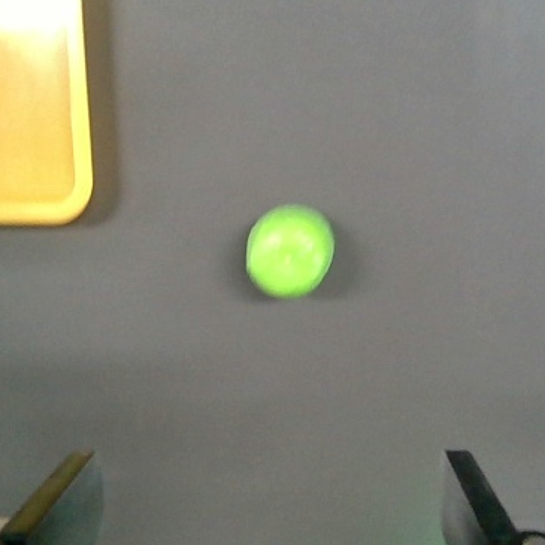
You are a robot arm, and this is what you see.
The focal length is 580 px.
Q: in camera coordinates (x forward, y right, z down), what is the position of the apple? use inches.
A: [17.9, -0.2, -0.6]
